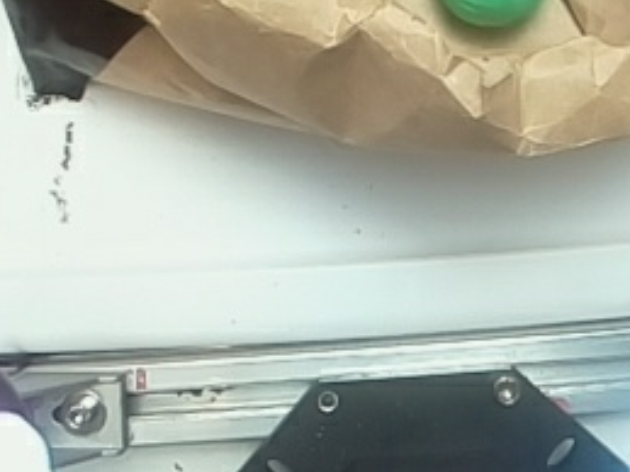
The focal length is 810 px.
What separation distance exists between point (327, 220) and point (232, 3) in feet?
0.41

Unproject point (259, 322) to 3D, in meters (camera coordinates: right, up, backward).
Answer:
(-0.020, -0.031, -0.293)

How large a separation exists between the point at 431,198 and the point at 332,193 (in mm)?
36

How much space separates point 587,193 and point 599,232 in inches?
0.57

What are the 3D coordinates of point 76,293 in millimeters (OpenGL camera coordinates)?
(-86, -21, -294)

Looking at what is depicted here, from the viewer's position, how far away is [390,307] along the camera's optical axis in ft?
0.96

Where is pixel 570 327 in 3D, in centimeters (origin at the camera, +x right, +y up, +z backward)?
(9.2, -3.3, -29.5)

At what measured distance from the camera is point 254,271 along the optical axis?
0.959 feet

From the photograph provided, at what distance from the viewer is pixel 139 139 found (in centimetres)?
29.0

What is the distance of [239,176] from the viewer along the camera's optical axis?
29.0cm

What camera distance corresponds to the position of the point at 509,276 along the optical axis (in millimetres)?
290

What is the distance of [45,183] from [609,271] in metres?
0.21

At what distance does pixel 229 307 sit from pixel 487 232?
96mm

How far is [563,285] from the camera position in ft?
0.95

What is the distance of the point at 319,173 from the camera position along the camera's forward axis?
289 millimetres

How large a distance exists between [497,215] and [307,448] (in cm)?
10.7

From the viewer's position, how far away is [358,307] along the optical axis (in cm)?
29.2

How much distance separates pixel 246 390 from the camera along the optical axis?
0.988 ft
